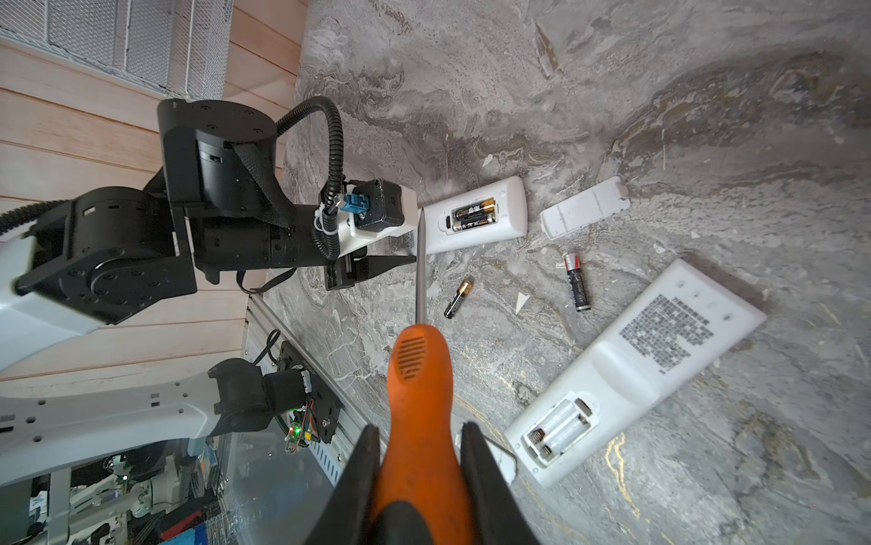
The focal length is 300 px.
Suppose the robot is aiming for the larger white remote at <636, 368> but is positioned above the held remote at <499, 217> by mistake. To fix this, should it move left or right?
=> Right
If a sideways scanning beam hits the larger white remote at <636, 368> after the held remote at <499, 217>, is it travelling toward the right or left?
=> Right
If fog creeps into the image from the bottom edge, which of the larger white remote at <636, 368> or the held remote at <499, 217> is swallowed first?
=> The larger white remote
